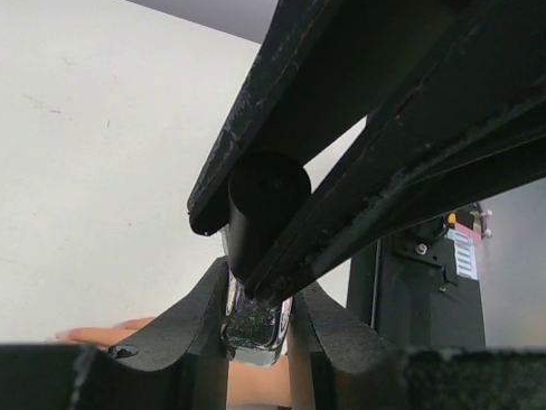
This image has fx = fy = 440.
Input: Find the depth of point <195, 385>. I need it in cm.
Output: Somewhere near 7.4 centimetres.
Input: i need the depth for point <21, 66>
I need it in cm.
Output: Around 59.6 centimetres.
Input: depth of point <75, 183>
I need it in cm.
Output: About 50.5 centimetres from the camera.
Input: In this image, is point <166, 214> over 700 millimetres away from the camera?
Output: no
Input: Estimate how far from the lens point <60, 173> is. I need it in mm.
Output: It's 509 millimetres away.
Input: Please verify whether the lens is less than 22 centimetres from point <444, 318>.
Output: no
